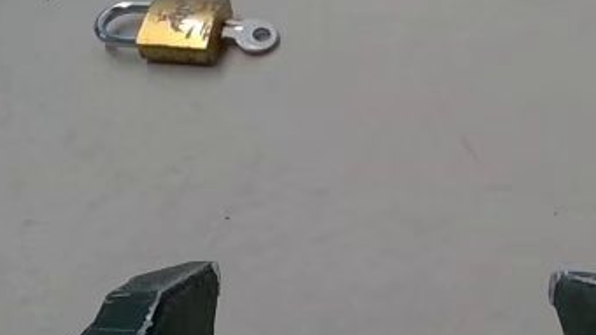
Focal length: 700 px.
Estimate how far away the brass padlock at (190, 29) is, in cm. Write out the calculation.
True size ≈ 5.8 cm
Edge pixels: (95, 29), (276, 29)
Size in pixels = 276 - 95 = 181 px
Distance from the camera = focal length × true size / size in pixels = 700 × 5.8 / 181 = 22.4 cm
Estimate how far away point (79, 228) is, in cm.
18.1
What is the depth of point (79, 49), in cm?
22.0
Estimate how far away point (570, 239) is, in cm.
17.0
